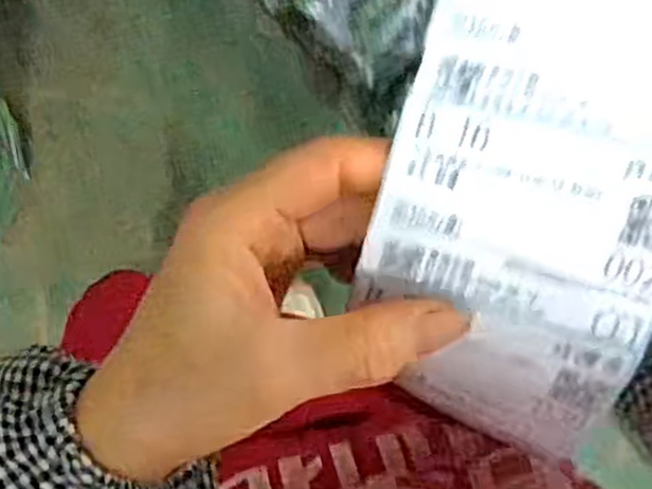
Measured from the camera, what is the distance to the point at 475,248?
22.5 centimetres

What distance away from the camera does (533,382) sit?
0.793ft

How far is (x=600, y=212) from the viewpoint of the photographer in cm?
22.1

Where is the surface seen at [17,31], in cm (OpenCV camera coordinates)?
(-50.1, -35.0, 116.5)

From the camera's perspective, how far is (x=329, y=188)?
0.717 ft

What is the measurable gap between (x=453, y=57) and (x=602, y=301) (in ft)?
0.242

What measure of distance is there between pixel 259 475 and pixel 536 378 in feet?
0.635

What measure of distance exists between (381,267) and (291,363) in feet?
0.129

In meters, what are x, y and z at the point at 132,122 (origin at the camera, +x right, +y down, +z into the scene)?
(-0.316, -0.200, 1.222)

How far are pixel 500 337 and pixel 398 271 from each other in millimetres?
32

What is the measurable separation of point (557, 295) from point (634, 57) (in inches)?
2.46

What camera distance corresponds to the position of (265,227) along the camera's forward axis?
213 millimetres

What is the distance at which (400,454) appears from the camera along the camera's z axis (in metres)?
0.392

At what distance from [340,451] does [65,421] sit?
0.203 metres

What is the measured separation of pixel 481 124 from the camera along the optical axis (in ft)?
0.705

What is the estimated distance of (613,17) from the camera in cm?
20.9

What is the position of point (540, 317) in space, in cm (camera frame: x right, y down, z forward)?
(5.2, 1.8, 23.0)

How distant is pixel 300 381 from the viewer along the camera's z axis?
21.1 cm
